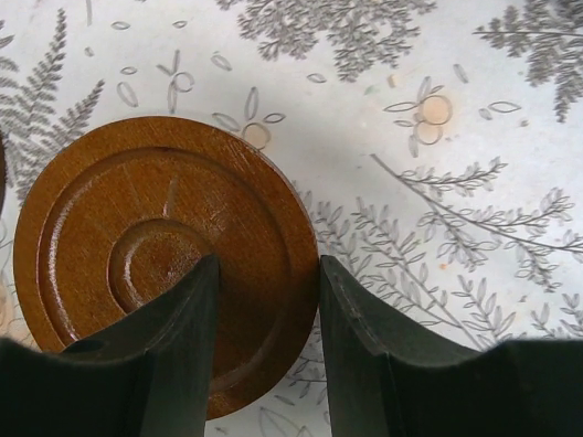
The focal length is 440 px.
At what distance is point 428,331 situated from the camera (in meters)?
0.09

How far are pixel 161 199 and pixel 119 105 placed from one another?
3.8 cm

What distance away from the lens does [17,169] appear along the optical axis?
0.515ft

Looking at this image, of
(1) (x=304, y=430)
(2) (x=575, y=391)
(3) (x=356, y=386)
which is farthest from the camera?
(1) (x=304, y=430)

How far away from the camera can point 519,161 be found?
0.479 ft

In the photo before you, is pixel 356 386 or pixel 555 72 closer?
pixel 356 386

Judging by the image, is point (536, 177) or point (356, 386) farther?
point (536, 177)

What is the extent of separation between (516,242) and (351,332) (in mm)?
93

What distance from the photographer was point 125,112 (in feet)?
0.50

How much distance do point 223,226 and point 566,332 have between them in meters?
0.12

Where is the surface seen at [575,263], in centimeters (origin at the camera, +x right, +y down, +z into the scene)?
(9.6, 1.5, 15.0)

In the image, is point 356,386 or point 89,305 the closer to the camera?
point 356,386

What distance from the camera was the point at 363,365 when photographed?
7.3 centimetres

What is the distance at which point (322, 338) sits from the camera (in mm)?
131

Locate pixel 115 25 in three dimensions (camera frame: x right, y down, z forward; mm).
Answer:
(-62, -67, 147)

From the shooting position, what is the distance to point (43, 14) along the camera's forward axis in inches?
5.82

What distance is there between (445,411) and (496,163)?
0.12 m

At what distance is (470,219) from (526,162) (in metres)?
0.03

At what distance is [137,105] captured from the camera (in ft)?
0.49

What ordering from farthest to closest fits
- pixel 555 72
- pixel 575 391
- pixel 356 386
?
pixel 555 72
pixel 356 386
pixel 575 391

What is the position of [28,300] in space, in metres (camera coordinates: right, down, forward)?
(-0.095, 0.030, 0.152)

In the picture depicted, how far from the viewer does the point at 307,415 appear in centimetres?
16.5
